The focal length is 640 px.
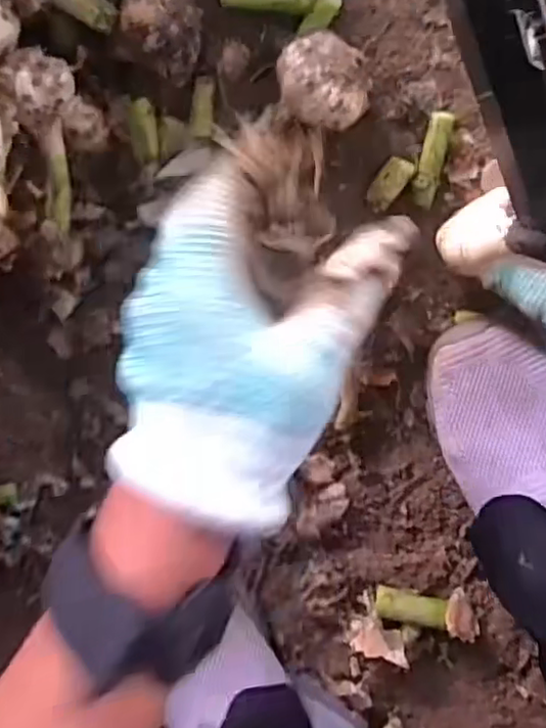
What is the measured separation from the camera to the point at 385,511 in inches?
18.58

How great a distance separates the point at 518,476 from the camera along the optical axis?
38.8 cm

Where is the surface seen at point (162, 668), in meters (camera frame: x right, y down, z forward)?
(-0.032, 0.091, 0.234)

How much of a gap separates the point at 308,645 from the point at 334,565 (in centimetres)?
6.3

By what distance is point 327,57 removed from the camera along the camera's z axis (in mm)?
320

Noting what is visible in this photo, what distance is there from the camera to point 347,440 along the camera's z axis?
1.485ft

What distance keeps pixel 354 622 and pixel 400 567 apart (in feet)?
0.169

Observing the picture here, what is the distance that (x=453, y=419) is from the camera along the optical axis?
15.71 inches

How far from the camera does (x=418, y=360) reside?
1.399 ft

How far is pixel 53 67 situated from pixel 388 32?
194 millimetres

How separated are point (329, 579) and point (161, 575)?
27.9 centimetres

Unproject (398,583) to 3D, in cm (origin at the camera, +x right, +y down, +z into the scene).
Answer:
(9.3, 14.7, 48.8)

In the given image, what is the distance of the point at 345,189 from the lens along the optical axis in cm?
38.8

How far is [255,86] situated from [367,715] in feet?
1.494

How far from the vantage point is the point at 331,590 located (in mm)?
490

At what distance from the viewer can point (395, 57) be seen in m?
0.360

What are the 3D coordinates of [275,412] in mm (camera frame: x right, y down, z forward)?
(3, 13, 218)
